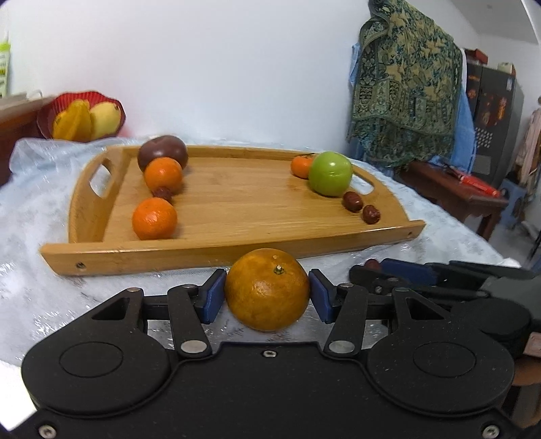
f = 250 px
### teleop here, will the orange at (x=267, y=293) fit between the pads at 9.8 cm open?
yep

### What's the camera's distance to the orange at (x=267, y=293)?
0.123 m

